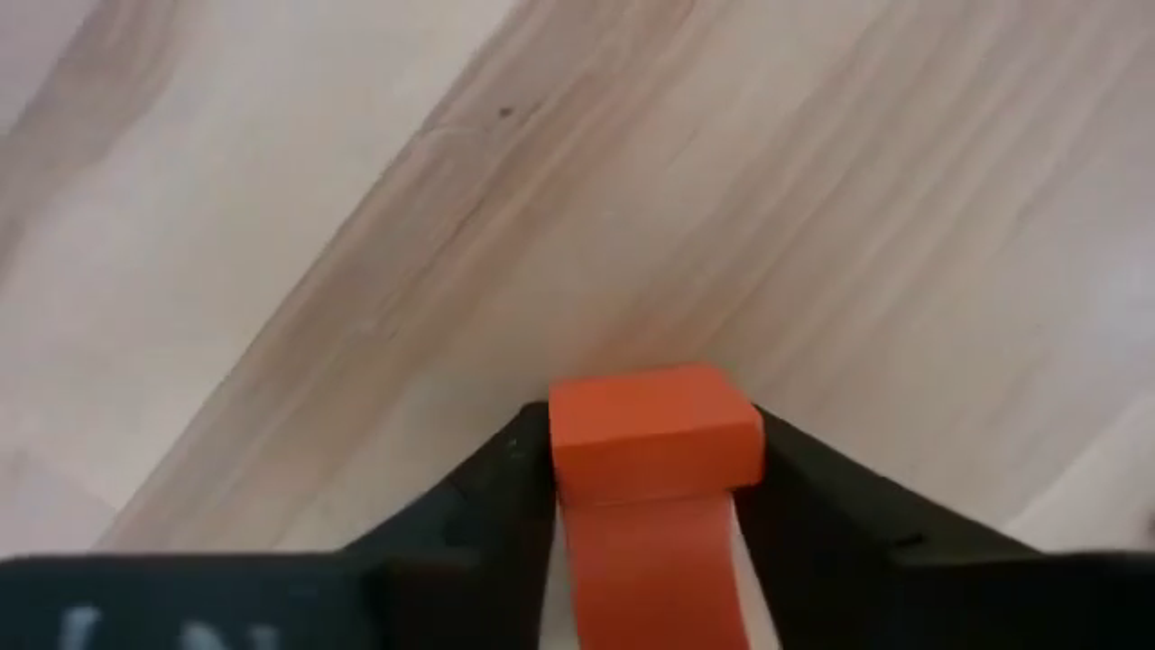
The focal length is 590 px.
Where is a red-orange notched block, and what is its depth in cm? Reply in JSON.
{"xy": [656, 430], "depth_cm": 8.0}
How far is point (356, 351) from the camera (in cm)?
10.1
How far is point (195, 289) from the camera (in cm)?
9.5
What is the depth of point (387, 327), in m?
0.100
